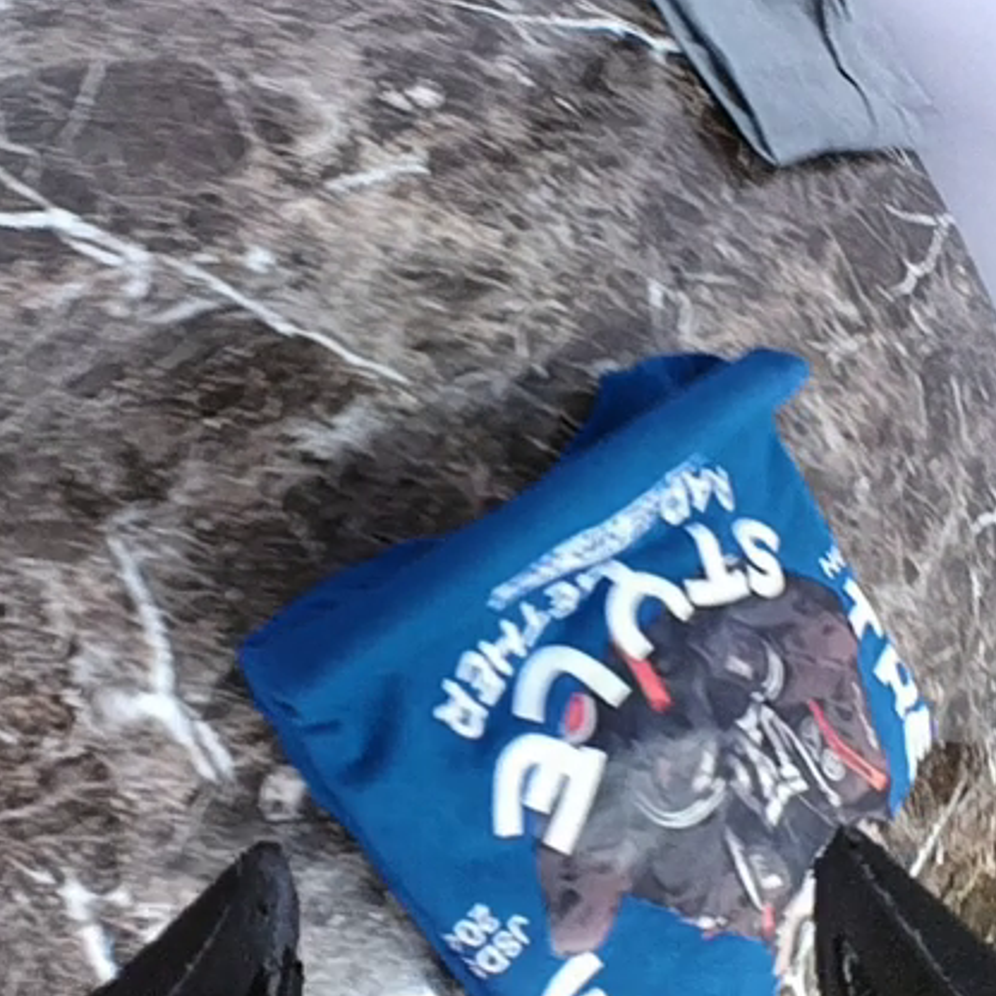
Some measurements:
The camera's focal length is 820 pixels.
The separation between the fingertips and the blue cloth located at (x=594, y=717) measures 14.0 cm.
